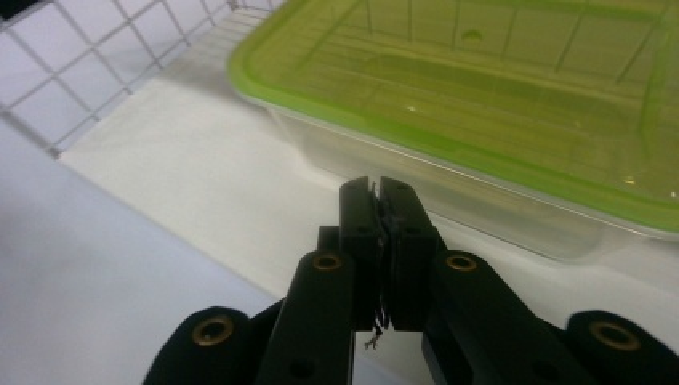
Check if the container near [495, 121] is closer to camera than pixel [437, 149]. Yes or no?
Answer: no
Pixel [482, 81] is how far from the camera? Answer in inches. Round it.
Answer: 7 in
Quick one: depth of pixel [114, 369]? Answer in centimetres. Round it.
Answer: 13 cm
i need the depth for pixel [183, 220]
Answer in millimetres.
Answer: 151 mm
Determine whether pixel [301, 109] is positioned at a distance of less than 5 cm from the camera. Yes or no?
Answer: no
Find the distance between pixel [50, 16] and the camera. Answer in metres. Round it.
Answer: 0.33 m
